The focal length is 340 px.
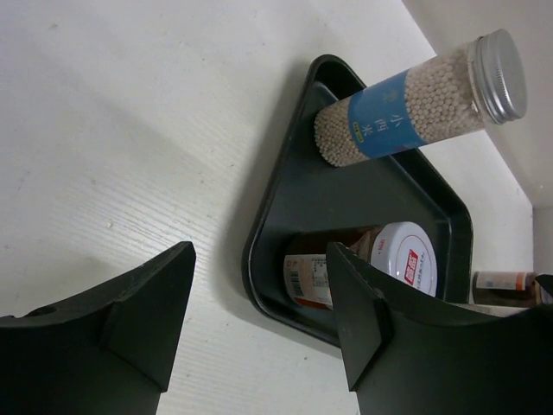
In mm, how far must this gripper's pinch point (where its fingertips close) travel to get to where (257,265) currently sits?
103

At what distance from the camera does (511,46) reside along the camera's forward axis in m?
0.216

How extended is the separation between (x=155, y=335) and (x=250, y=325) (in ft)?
0.477

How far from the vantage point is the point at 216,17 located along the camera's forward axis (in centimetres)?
25.4

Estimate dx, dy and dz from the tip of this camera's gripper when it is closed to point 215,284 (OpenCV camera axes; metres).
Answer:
(-0.032, 0.032, 0.078)

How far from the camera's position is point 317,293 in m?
0.233

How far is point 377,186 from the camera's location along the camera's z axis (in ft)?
1.203

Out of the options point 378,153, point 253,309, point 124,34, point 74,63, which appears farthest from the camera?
point 378,153

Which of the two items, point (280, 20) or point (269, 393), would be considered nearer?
point (269, 393)

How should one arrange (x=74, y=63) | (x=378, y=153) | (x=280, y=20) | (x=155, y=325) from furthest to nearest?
(x=280, y=20)
(x=378, y=153)
(x=74, y=63)
(x=155, y=325)

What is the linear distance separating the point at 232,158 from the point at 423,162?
256 mm

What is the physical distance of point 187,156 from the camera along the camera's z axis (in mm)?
225

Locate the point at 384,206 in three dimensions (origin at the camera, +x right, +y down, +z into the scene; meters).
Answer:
(0.125, -0.007, 0.370)

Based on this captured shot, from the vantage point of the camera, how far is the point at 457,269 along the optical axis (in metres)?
0.446

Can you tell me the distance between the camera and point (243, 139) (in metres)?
0.257

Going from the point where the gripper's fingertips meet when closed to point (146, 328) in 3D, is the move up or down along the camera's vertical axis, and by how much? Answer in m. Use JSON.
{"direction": "down", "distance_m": 0.017}

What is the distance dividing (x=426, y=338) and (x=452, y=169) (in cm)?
52.4

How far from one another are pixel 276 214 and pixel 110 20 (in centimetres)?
17.0

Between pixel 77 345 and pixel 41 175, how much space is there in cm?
14.1

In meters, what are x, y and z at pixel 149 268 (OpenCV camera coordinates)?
(-0.039, 0.018, 0.109)

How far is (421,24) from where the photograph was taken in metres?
0.491

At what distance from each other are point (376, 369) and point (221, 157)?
19.0 centimetres

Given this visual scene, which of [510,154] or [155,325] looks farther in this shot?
[510,154]

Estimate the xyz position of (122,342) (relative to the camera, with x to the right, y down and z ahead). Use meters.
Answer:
(-0.036, 0.032, 0.081)

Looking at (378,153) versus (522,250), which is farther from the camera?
(522,250)

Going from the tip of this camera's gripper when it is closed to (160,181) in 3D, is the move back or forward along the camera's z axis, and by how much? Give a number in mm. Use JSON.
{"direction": "forward", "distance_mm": 62}

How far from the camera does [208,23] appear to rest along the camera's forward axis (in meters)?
0.249
